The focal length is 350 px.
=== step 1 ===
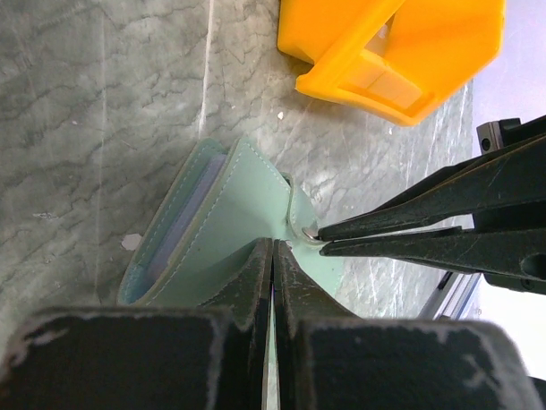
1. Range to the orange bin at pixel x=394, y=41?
23.2 centimeters
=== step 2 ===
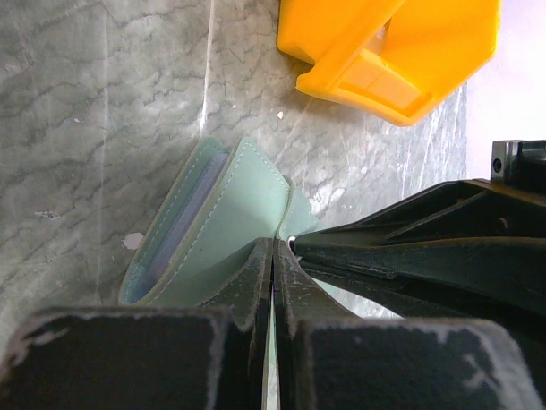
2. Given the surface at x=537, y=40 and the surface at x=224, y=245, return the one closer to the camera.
the surface at x=224, y=245
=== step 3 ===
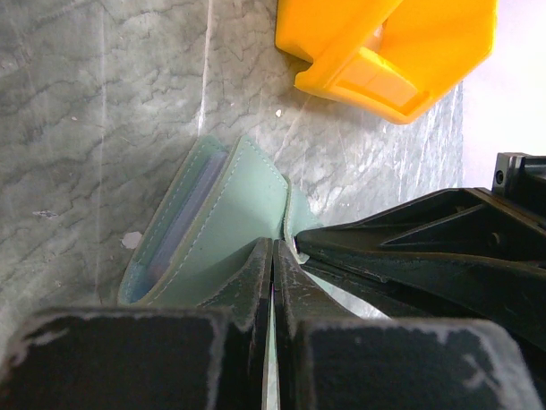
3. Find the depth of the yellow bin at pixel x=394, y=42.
23.2 centimeters
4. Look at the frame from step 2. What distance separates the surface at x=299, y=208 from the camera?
16.6 centimeters
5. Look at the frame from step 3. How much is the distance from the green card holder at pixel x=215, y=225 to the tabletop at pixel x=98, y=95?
5.8 centimeters
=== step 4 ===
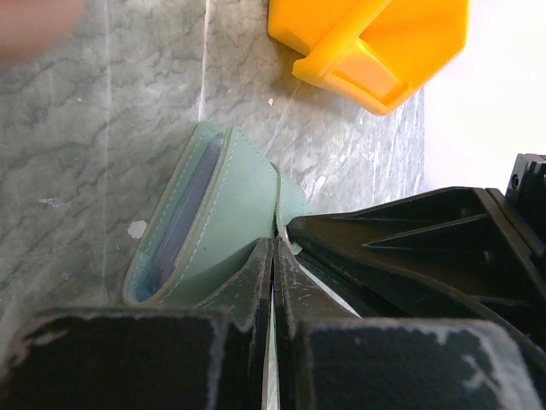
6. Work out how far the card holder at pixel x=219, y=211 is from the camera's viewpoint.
12.4 centimeters
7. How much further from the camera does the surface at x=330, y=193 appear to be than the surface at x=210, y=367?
22.1 centimeters
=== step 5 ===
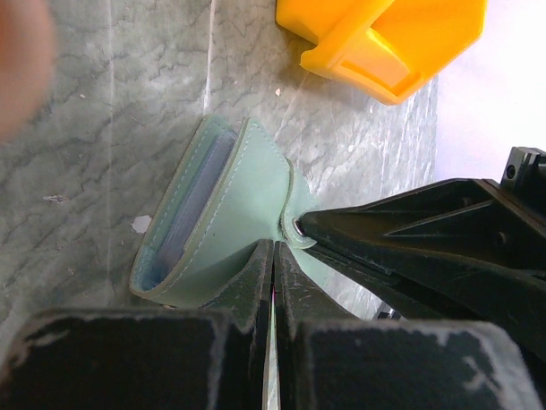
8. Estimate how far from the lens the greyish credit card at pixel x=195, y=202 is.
13.6 centimeters
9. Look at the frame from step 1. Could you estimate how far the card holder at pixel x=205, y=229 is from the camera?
12.5 centimeters
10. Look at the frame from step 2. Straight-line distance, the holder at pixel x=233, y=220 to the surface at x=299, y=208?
4.3 centimeters
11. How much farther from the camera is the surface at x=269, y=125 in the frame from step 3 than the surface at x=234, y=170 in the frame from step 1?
4.5 centimeters
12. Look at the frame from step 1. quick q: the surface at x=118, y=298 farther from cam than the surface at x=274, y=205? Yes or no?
no
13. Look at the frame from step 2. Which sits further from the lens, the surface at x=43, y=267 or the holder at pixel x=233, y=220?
the holder at pixel x=233, y=220
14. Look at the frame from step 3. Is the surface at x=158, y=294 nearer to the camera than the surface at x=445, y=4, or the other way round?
the surface at x=158, y=294
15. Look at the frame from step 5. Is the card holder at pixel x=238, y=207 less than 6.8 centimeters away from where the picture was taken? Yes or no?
no
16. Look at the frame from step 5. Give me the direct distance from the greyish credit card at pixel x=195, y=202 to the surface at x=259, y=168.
2.9 centimeters
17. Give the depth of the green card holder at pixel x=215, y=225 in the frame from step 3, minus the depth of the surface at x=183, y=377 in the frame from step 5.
9.6 centimeters
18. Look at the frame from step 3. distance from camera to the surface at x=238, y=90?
16.0 centimeters
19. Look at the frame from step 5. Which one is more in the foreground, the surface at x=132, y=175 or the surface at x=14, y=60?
the surface at x=14, y=60
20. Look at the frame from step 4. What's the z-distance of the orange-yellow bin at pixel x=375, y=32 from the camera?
23.9 centimeters
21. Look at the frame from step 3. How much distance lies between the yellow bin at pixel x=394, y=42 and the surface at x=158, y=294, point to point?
21.7 centimeters
